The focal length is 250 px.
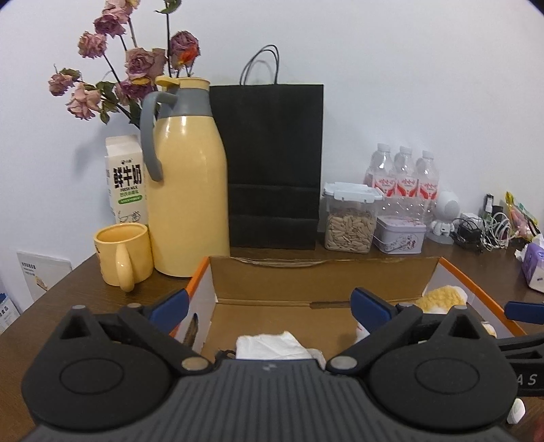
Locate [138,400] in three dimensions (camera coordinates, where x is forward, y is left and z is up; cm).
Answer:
(4.1, 2.9, -3.8)

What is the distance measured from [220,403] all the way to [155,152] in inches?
12.66

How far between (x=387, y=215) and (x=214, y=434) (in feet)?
1.899

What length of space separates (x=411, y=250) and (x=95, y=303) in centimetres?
58.9

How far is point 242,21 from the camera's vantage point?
0.456 m

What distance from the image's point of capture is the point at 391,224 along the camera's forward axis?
478 mm

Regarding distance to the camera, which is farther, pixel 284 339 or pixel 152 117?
pixel 152 117

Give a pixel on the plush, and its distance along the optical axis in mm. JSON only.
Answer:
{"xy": [438, 298], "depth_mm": 184}

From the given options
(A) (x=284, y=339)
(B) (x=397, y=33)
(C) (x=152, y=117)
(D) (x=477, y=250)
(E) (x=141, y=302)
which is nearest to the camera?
(A) (x=284, y=339)

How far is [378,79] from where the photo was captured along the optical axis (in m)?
0.491

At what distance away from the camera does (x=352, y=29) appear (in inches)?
17.68

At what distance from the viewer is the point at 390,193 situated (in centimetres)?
53.0

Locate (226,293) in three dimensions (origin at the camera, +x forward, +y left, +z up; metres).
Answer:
(0.318, 0.057, -0.086)

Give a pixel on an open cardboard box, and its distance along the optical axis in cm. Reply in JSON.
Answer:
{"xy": [323, 263], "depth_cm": 30.4}

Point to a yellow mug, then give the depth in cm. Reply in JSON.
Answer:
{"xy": [122, 258], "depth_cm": 30.0}

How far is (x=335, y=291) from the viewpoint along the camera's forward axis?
31.8cm

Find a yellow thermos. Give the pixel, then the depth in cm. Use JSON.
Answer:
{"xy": [187, 190], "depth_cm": 34.6}

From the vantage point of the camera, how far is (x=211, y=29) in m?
0.463

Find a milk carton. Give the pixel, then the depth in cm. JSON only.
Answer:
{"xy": [125, 180], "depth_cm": 42.0}

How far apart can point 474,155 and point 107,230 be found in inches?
35.24

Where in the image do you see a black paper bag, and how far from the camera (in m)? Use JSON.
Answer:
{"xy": [272, 163], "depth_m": 0.466}

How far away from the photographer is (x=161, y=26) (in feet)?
1.491

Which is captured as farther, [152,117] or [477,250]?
[477,250]
